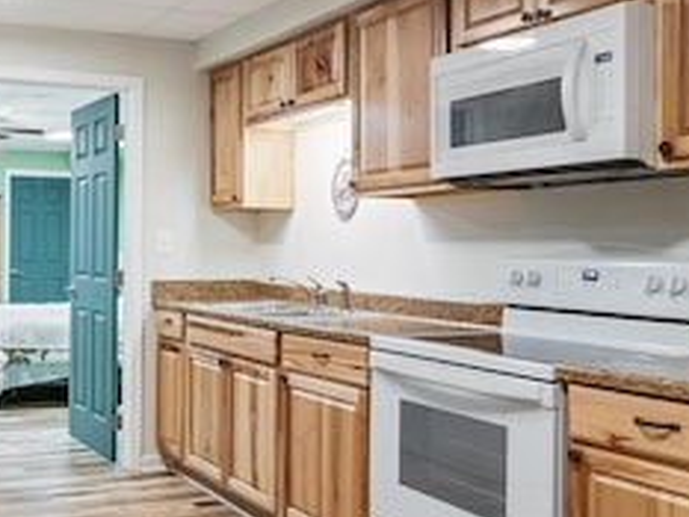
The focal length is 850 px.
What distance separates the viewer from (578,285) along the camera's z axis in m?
3.04

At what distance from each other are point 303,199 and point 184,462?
4.95 ft

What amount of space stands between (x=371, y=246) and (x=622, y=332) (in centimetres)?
146

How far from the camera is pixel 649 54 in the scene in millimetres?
2569

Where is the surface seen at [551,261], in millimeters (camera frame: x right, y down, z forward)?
(646, 10, 3144)

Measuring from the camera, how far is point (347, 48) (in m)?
3.78

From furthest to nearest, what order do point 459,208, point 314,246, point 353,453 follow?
point 314,246
point 459,208
point 353,453

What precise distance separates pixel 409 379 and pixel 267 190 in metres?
1.97

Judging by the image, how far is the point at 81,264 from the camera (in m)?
5.05

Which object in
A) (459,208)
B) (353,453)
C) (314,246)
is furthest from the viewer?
(314,246)

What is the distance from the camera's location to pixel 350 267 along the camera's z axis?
14.0 ft

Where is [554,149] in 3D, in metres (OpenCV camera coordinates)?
(0.57, -0.32, 2.73)

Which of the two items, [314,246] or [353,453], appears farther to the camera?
[314,246]

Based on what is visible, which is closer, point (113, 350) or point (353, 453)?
point (353, 453)

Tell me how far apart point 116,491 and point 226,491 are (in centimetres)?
59

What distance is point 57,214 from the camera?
9.36m

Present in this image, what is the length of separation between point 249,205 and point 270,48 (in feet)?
2.67

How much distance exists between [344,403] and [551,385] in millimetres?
948

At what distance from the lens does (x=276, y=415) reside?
3.51 metres

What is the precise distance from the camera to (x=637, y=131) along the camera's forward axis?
2.57 metres

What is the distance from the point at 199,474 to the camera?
4136 mm

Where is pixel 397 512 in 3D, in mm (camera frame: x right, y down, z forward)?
(141, 820, 2883)

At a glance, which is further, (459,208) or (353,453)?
(459,208)
